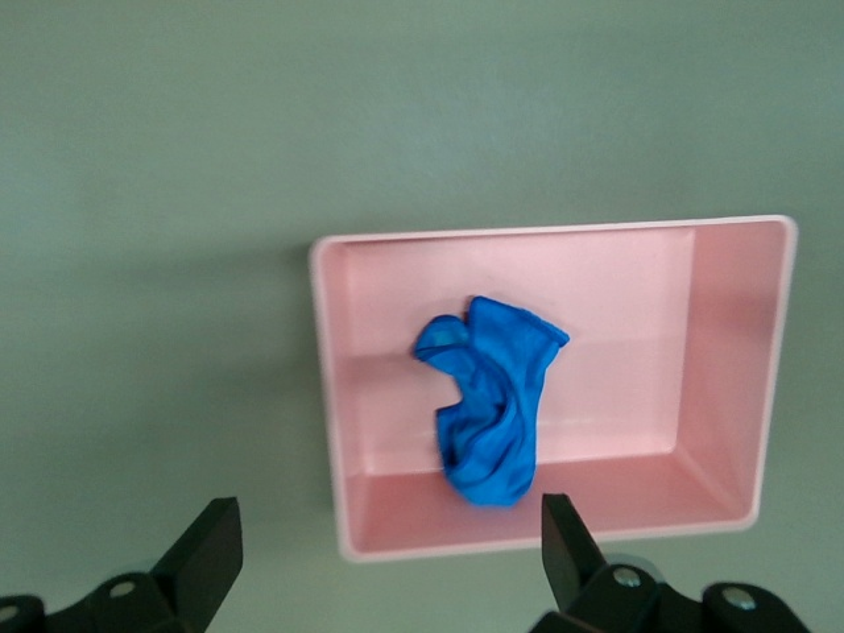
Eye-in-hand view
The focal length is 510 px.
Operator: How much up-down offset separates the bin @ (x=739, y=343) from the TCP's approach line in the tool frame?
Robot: up: 0.5in
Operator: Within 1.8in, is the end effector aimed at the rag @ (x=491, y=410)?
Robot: nope
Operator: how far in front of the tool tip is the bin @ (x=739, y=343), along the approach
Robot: 9.0in
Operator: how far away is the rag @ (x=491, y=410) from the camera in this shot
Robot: 16.7in
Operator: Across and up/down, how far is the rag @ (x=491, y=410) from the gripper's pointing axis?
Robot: right: 2.7in, down: 1.8in
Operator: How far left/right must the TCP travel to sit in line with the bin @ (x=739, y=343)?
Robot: right: 10.1in
